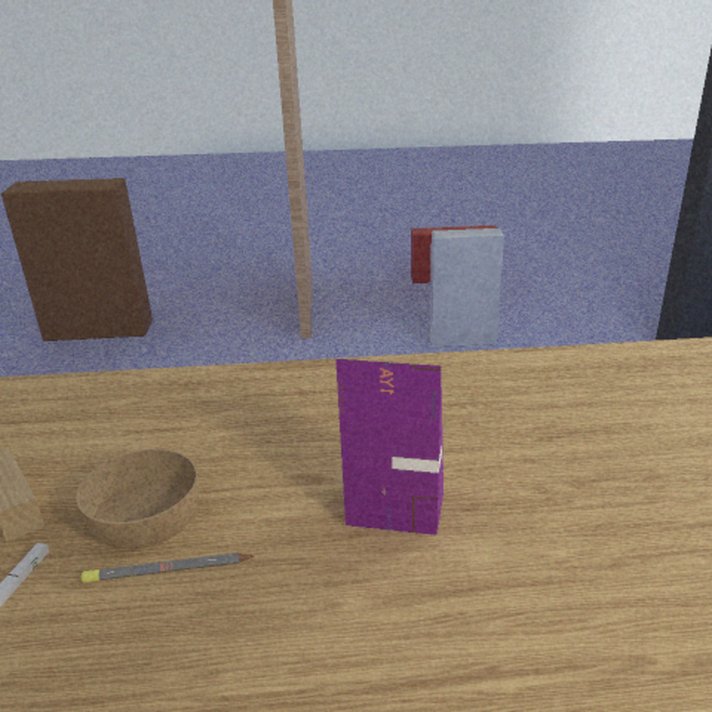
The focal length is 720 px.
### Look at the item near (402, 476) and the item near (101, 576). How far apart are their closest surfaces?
about 76 millimetres

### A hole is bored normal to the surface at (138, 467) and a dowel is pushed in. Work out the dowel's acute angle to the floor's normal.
about 79 degrees

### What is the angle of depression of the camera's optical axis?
about 29 degrees

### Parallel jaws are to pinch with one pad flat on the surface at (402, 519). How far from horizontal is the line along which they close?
about 0 degrees

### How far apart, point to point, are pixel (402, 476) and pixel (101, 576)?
about 234 millimetres

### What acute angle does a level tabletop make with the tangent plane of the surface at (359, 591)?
about 0 degrees

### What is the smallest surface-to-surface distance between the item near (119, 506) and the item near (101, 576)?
about 20 millimetres

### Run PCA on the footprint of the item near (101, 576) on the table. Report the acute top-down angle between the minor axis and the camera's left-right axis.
about 85 degrees

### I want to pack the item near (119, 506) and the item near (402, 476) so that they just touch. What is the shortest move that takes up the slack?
about 121 millimetres

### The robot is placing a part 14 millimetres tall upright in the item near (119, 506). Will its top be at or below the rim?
yes

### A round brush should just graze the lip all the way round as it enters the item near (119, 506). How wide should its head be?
about 90 millimetres

